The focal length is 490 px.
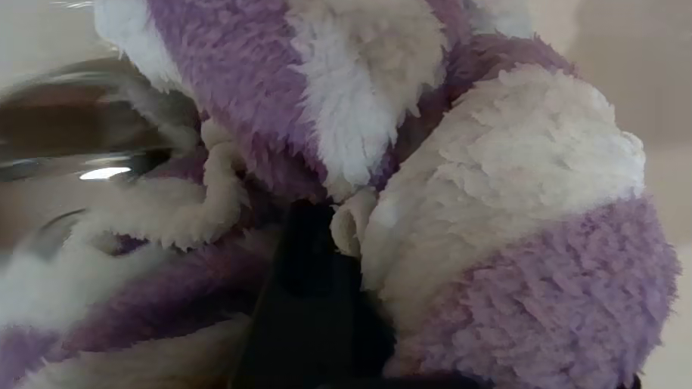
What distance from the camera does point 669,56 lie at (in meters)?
0.151

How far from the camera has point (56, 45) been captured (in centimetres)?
13.5

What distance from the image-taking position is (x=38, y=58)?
0.434ft

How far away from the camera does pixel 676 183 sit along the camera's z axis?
6.11 inches

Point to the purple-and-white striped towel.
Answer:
(397, 119)

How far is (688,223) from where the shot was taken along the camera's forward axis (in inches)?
6.16

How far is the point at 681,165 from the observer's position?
154 mm

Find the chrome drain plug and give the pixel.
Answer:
[57,155]

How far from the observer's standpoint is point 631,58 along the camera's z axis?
0.496ft

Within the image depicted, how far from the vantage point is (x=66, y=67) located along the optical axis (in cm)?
13.0
